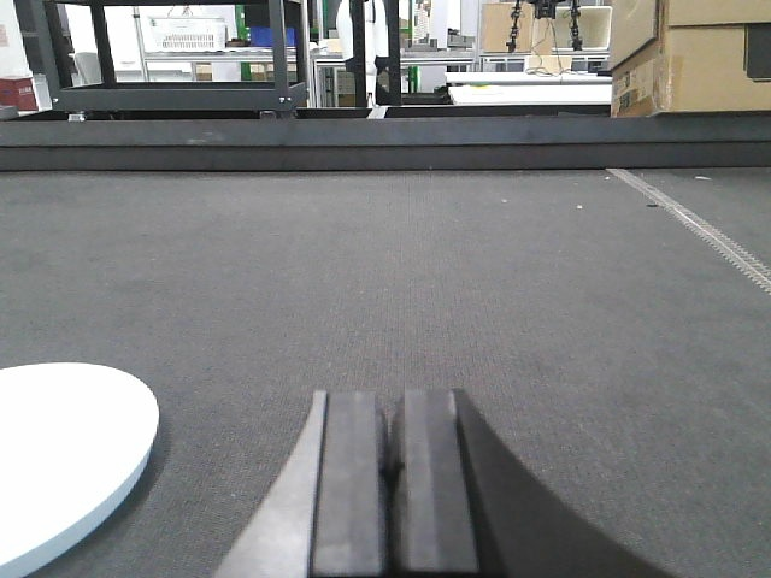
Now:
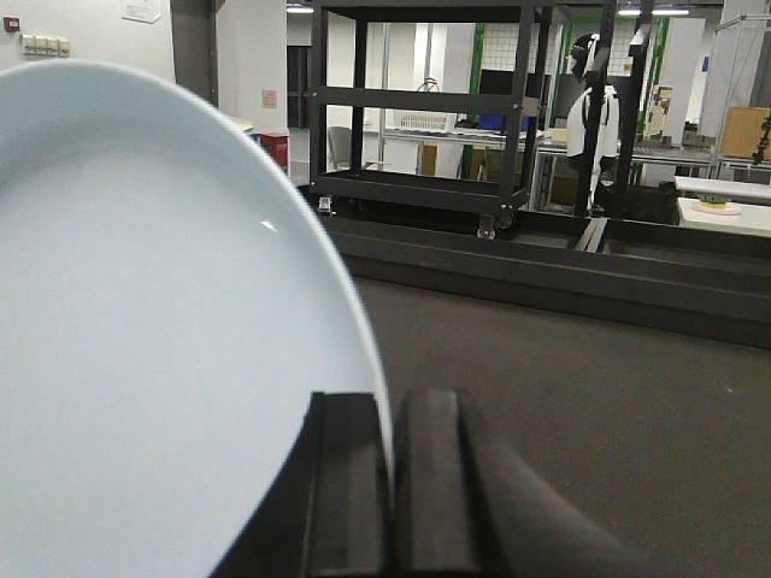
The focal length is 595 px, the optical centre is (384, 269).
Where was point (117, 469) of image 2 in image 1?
out of view
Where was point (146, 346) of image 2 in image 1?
out of view
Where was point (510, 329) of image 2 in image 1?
[295, 189]
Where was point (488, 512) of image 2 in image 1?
on the gripper
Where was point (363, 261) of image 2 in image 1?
[120, 151]
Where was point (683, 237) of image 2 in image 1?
[456, 113]
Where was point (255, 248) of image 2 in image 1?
out of view
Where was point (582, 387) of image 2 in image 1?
[371, 219]
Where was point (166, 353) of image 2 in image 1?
out of view
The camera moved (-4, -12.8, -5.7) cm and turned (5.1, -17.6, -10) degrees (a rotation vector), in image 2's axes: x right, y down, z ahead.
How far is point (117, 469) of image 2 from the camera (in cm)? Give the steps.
Match in image 1: out of view, so can't triangulate
Estimated depth ≈ 17.4 cm
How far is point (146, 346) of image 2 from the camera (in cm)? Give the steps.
Match in image 1: out of view, so can't triangulate
Estimated depth ≈ 17.7 cm
